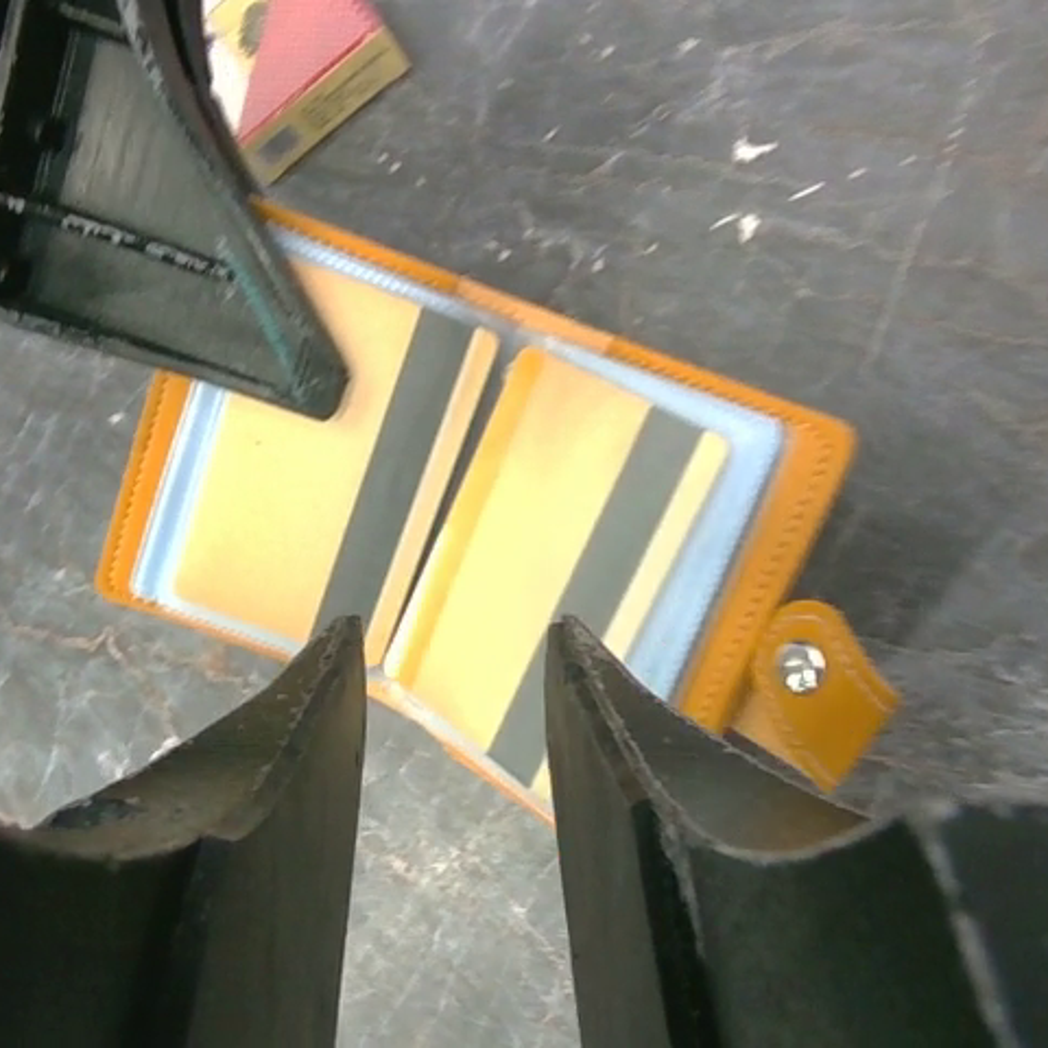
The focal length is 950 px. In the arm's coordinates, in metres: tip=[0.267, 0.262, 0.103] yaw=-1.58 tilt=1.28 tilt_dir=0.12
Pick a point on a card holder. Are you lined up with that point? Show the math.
Card holder: at (542, 474)
Spot straight below the gripper: (610, 722)
Offset right in the image ≈ 0.001 m
Offset up in the image ≈ 0.046 m
Image right, in the arm's axes = (cos(yaw), sin(yaw)) = (cos(-1.58), sin(-1.58)) = (-0.009, -1.000)
Image up, in the arm's axes = (-sin(yaw), cos(yaw)) = (1.000, -0.009)
Move = offset right × image right + offset up × image up = 0.001 × (-0.009, -1.000) + 0.046 × (1.000, -0.009) = (0.046, -0.001) m
New position = tip + move = (0.267, 0.262) + (0.046, -0.001) = (0.313, 0.261) m
Distance to move = √(0.046² + (-0.001)²) = 0.046 m
Lined up (within 0.02 m)? 0.046 ≥ 0.02, so no
